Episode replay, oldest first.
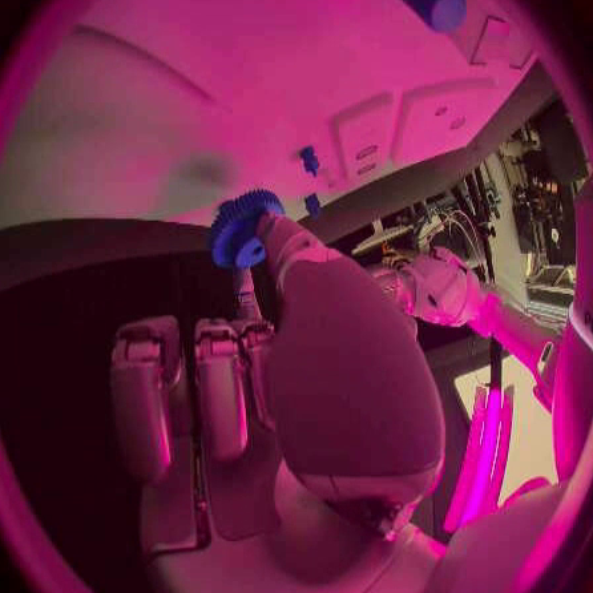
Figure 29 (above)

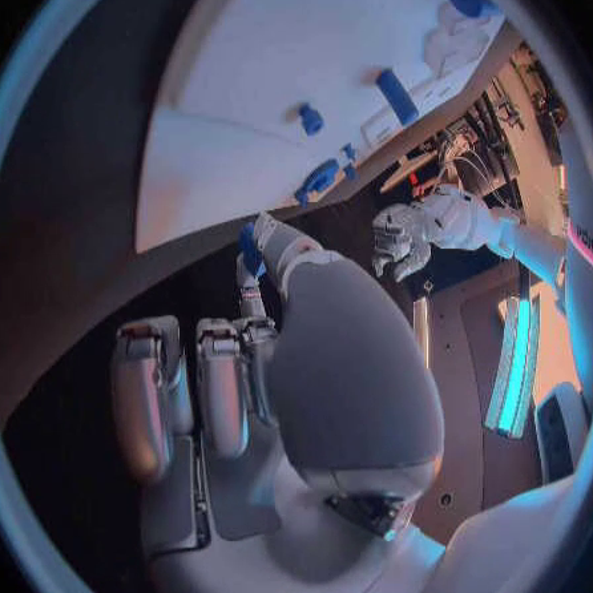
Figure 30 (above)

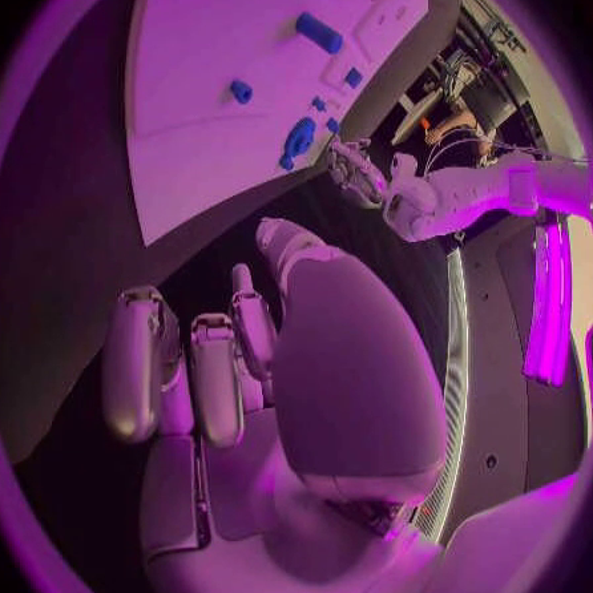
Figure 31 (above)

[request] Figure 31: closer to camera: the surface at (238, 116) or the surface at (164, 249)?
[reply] surface at (238, 116)
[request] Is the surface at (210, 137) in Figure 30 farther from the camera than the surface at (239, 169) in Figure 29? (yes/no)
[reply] No
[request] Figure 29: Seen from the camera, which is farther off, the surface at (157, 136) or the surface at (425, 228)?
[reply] surface at (425, 228)
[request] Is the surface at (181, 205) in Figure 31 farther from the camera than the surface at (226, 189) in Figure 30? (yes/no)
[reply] Yes
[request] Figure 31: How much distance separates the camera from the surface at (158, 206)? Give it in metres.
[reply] 0.14
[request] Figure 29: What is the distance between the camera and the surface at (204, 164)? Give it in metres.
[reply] 0.11
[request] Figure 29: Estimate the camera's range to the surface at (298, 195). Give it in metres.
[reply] 0.22
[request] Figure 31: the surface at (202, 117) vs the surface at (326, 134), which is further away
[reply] surface at (326, 134)
